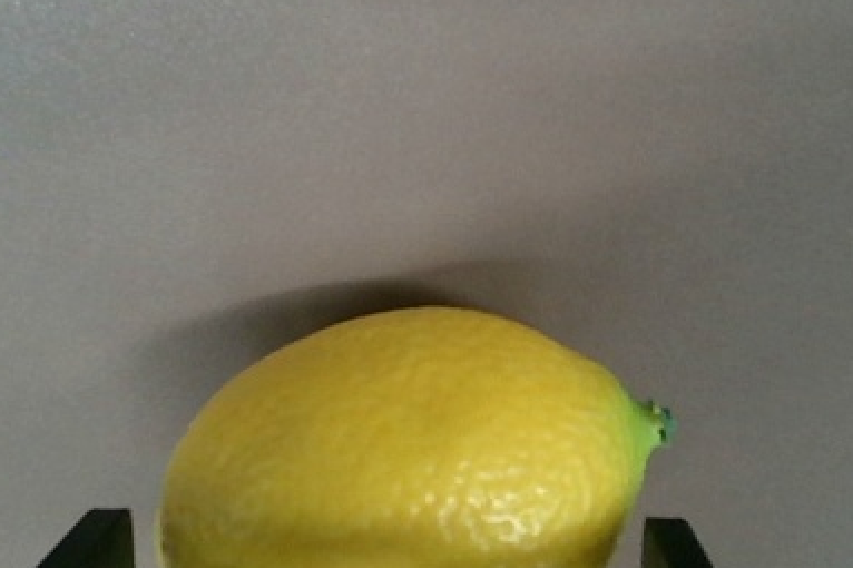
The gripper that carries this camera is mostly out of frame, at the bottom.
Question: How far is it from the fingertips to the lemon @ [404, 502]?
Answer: I'd put it at 0.048 m.

